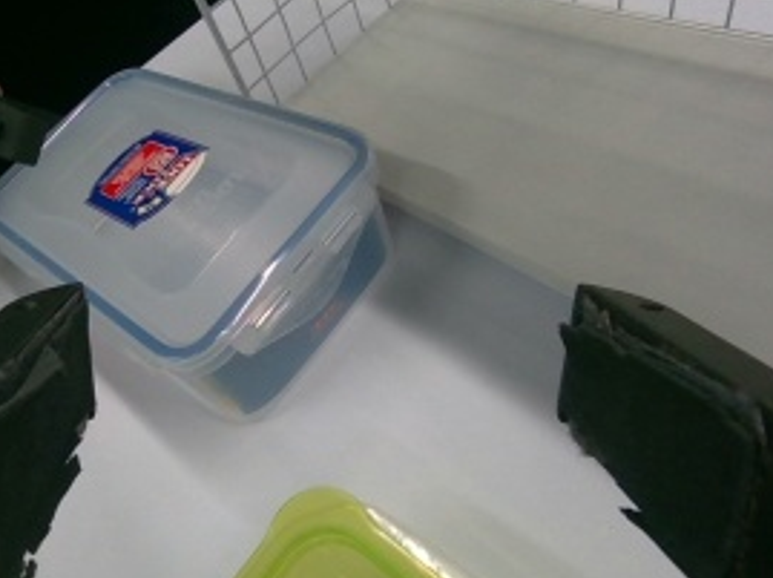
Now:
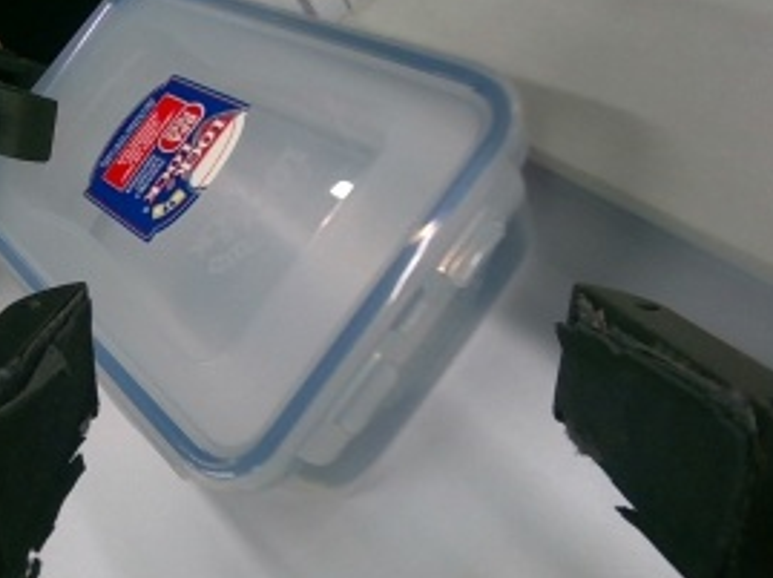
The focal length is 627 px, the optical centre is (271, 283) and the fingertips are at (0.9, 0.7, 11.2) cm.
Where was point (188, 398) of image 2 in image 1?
[155, 317]
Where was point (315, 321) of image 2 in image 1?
[241, 271]
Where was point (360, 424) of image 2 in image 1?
[273, 333]
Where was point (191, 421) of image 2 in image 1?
[156, 329]
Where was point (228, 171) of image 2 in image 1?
[191, 186]
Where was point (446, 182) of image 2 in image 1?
[326, 192]
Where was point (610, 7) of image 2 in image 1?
[444, 112]
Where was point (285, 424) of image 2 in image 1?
[221, 326]
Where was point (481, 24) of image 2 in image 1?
[364, 118]
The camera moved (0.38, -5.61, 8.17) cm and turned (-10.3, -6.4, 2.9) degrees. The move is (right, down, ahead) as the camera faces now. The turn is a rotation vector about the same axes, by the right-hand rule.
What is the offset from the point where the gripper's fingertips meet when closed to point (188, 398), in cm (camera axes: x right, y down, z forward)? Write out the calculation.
Same point in image 1: (155, 317)
Lens distortion: small
With the camera's turn undone = (155, 317) rotated by (10.3, 6.4, -2.9) degrees = (225, 208)
Shift in y = 208 - 398 = -190 px
Pixels from centre = 208 - 283 = -75 px
Depth = (focal length · move down - pixels from centre · move ahead) / shift = (627 · (-5.61) - (-75) · 8.17) / (-190) = (-3517.47 - (-612.75)) / (-190) = -2904.72 / (-190) = 15.3 cm
Right of the camera = (x - centre x) · depth / focal length = (188 - 271) · 15.3 / 627 = -2.0 cm
Down from the camera = (y - centre y) · depth / focal length = (398 - 283) · 15.3 / 627 = 2.8 cm
From the fingertips = (right, down, depth) - fingertips = (-2.0, 2.8, 15.3) - (0.9, 0.7, 11.2) = (-2.9, 2.1, 4.1) cm
Between the fingers? no
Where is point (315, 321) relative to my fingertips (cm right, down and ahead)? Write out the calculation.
Same point in image 1: (241, 271)
Lens distortion: small
With the camera's turn undone = (241, 271) rotated by (10.3, 6.4, -2.9) degrees = (308, 156)
Shift in y = 156 - 321 = -165 px
Pixels from centre = 156 - 283 = -127 px
Depth = (focal length · move down - pixels from centre · move ahead) / shift = (627 · (-5.61) - (-127) · 8.17) / (-165) = (-3517.47 - (-1037.59)) / (-165) = -2479.88 / (-165) = 15.0 cm
Right of the camera = (x - centre x) · depth / focal length = (315 - 271) · 15.0 / 627 = 1.1 cm
Down from the camera = (y - centre y) · depth / focal length = (321 - 283) · 15.0 / 627 = 0.9 cm
From the fingertips = (right, down, depth) - fingertips = (1.1, 0.9, 15.0) - (0.9, 0.7, 11.2) = (0.2, 0.2, 3.8) cm
Between the fingers? no
